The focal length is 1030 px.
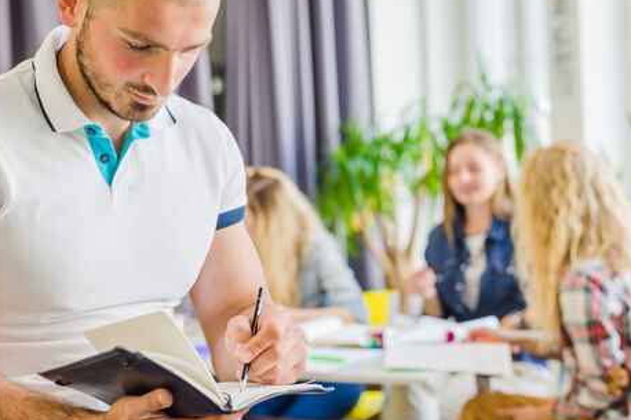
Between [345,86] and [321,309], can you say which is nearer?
[321,309]

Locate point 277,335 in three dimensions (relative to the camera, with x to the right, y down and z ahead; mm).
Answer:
(-58, 192, 1582)

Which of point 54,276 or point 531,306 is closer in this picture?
point 54,276

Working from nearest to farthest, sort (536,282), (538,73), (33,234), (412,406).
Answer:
(33,234) → (536,282) → (412,406) → (538,73)

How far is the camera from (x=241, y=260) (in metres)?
1.81

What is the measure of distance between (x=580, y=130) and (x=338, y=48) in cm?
170

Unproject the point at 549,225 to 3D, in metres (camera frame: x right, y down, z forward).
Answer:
(0.65, 0.04, 2.87)

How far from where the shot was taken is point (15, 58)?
14.9ft

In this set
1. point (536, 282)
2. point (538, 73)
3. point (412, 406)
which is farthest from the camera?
point (538, 73)

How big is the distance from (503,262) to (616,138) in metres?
1.20

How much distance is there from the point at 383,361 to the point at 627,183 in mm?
2213

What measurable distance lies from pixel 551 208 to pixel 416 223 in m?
2.60

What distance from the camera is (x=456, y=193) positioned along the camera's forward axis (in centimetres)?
408

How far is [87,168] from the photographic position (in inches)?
61.6

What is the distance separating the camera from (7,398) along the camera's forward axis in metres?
1.40

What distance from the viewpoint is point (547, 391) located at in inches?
176

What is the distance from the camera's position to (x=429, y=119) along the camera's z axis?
5.39 m

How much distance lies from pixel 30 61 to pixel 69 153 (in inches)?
8.1

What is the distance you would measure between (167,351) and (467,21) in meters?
5.05

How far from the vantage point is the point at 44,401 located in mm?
1439

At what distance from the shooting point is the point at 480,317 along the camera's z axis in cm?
399

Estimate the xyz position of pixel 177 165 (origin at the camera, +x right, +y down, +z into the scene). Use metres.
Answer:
(-0.23, -0.07, 1.70)

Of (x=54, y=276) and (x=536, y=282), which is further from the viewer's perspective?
(x=536, y=282)
